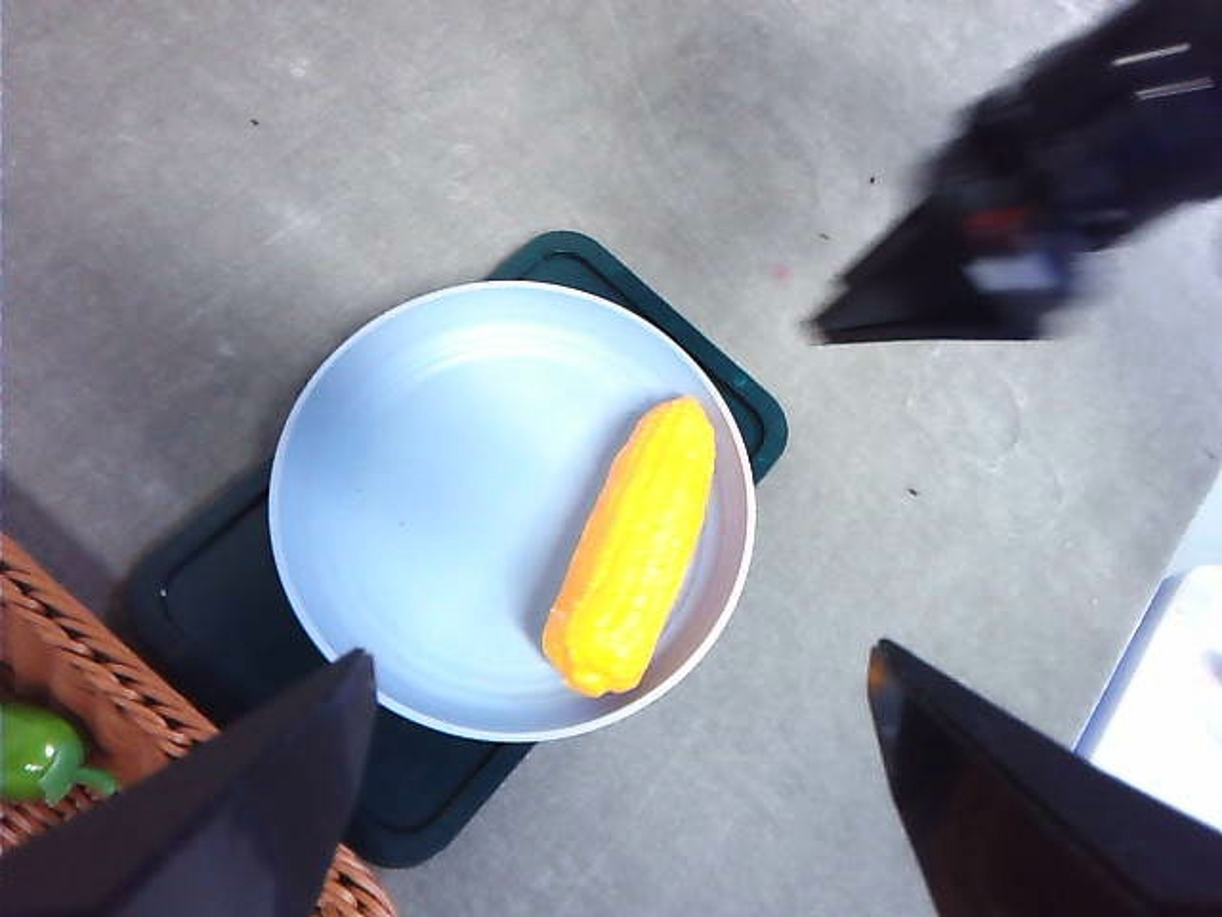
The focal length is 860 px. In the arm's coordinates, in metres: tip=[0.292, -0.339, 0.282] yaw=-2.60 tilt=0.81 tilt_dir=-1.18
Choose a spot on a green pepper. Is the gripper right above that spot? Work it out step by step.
Green pepper: pixel (41, 744)
Spot straight below the gripper: (531, 796)
Error right in the image: about -0.163 m
Error up in the image: about 0.012 m
Image right, in the arm's axes = (cos(yaw), sin(yaw)) = (cos(-2.60), sin(-2.60)) = (-0.857, -0.516)
Image up, in the arm's axes = (-sin(yaw), cos(yaw)) = (0.516, -0.857)
Move = error right * image right + error up * image up = -0.163 * (-0.857, -0.516) + 0.012 * (0.516, -0.857) = (0.146, 0.074) m
Target = tip + move = (0.292, -0.339) + (0.146, 0.074) = (0.438, -0.265) m
Distance to move = sqrt(0.146^2 + 0.074^2) = 0.164 m
Lined up (within 0.02 m)? 0.164 >= 0.02, so no
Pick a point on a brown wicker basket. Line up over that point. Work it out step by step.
Brown wicker basket: pixel (62, 660)
Spot straight below the gripper: (531, 796)
Error right in the image: about -0.159 m
Error up in the image: about 0.037 m
Image right, in the arm's axes = (cos(yaw), sin(yaw)) = (cos(-2.60), sin(-2.60)) = (-0.857, -0.516)
Image up, in the arm's axes = (-sin(yaw), cos(yaw)) = (0.516, -0.857)
Move = error right * image right + error up * image up = -0.159 * (-0.857, -0.516) + 0.037 * (0.516, -0.857) = (0.155, 0.050) m
Target = tip + move = (0.292, -0.339) + (0.155, 0.050) = (0.447, -0.289) m
Distance to move = sqrt(0.155^2 + 0.050^2) = 0.163 m
Already lined up (within 0.02 m)? 0.163 >= 0.02, so no
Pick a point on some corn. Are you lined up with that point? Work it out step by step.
Corn: pixel (638, 543)
Spot straight below the gripper: (531, 796)
Error right in the image: about 0.036 m
Error up in the image: about 0.091 m
Image right, in the arm's axes = (cos(yaw), sin(yaw)) = (cos(-2.60), sin(-2.60)) = (-0.857, -0.516)
Image up, in the arm's axes = (-sin(yaw), cos(yaw)) = (0.516, -0.857)
Move = error right * image right + error up * image up = 0.036 * (-0.857, -0.516) + 0.091 * (0.516, -0.857) = (0.016, -0.097) m
Target = tip + move = (0.292, -0.339) + (0.016, -0.097) = (0.308, -0.436) m
Distance to move = sqrt(0.016^2 + (-0.097)^2) = 0.098 m
Lined up (within 0.02 m)? 0.098 >= 0.02, so no
